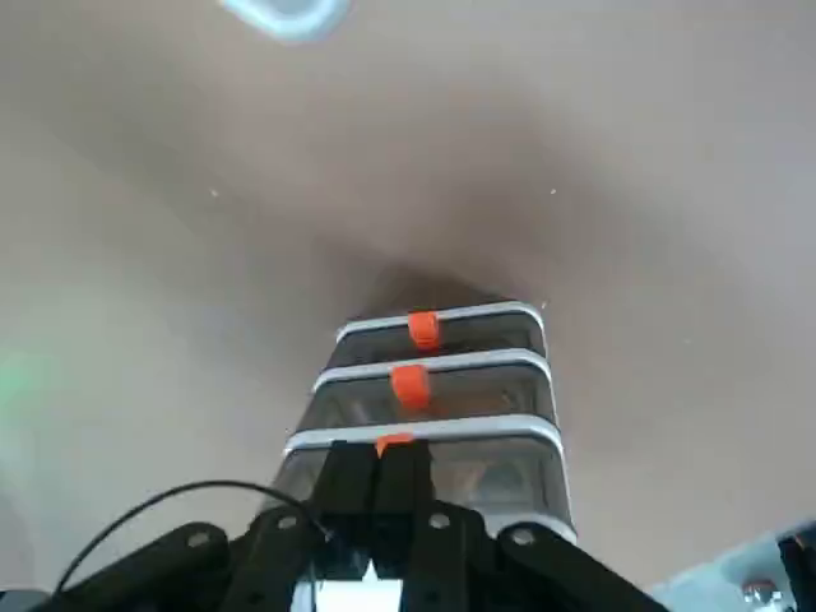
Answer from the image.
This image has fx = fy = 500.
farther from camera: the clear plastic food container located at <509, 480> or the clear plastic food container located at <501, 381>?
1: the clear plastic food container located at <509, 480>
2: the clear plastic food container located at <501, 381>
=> 2
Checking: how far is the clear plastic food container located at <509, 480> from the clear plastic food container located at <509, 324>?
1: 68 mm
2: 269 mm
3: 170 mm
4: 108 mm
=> 4
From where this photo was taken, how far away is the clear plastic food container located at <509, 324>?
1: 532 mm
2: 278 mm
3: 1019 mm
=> 2
